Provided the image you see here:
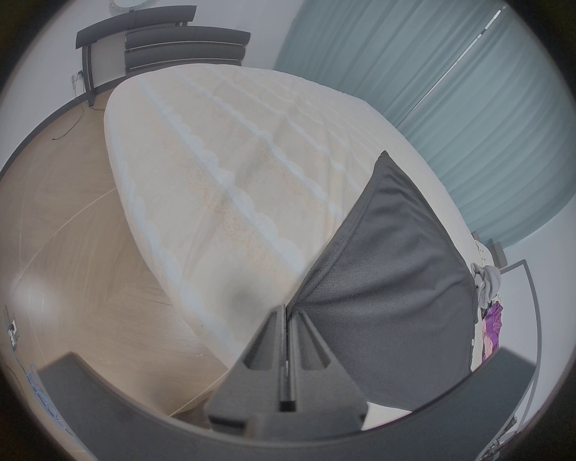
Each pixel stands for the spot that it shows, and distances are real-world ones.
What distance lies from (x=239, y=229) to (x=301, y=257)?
0.054 metres

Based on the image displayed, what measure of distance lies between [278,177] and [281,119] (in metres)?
0.129

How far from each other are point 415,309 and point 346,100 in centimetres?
82.1

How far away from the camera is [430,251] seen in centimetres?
19.4

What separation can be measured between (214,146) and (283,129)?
10.9cm

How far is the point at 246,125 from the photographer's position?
169 millimetres

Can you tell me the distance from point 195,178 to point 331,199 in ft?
0.450

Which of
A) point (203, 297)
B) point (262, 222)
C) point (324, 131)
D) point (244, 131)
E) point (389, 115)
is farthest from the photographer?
point (389, 115)

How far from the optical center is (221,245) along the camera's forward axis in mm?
106

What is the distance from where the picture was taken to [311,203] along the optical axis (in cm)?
15.5

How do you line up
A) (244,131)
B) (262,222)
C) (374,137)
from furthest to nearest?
(374,137) > (244,131) > (262,222)

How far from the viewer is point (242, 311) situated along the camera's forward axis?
0.095 metres

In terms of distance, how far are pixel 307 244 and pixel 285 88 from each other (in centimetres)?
40.5

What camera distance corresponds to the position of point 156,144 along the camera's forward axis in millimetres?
115

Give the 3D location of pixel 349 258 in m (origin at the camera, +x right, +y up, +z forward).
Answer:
(0.057, -0.026, 0.134)

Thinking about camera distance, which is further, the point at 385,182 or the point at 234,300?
the point at 385,182

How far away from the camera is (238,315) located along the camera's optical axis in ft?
0.305

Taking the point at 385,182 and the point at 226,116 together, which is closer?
the point at 226,116

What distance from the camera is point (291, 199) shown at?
5.80 inches

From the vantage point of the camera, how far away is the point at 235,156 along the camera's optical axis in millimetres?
141

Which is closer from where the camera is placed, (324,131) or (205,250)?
(205,250)

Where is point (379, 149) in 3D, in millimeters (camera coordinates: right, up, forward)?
(240, 210, 342)

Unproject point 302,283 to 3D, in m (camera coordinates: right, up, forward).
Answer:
(0.012, -0.039, 0.112)
